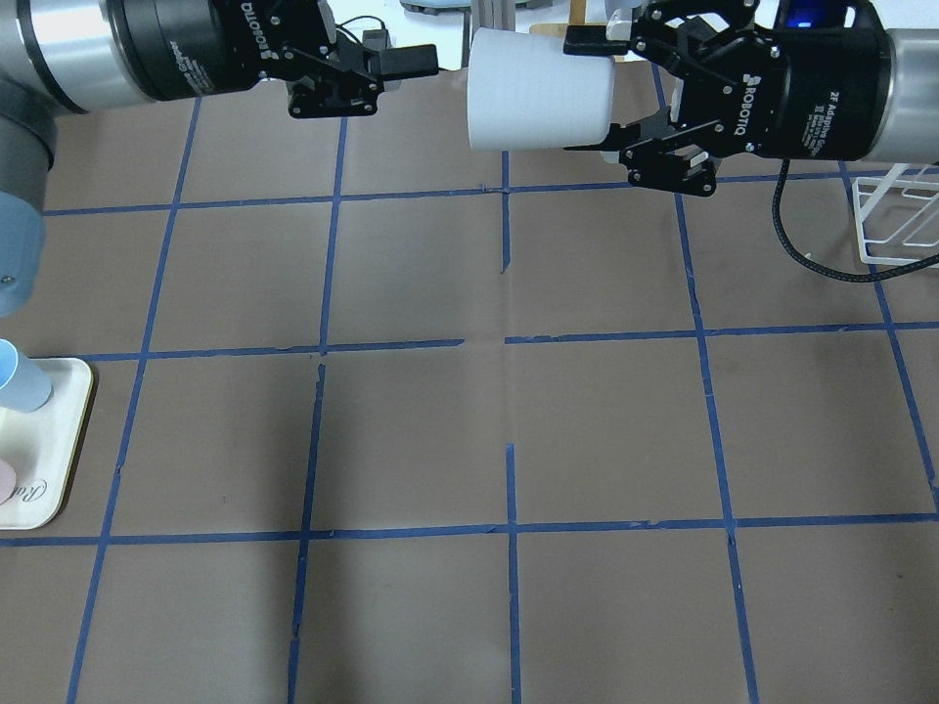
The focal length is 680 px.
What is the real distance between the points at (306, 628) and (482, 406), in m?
0.320
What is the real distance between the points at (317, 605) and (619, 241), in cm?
59.8
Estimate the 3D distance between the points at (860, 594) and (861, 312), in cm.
34.6
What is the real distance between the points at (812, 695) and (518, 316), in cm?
53.4
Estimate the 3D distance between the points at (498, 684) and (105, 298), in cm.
72.5
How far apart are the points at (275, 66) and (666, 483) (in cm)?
60.4
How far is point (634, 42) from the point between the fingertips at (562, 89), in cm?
5.7
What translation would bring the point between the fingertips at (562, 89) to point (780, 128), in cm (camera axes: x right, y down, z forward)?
12.0, 3.8, -4.0
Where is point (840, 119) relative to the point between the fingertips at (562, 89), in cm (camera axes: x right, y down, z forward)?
15.0, 3.5, -4.8
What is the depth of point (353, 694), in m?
0.722
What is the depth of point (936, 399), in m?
0.826
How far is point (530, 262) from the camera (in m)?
0.933
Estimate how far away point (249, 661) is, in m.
0.741
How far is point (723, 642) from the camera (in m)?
0.723
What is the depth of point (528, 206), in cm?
97.1
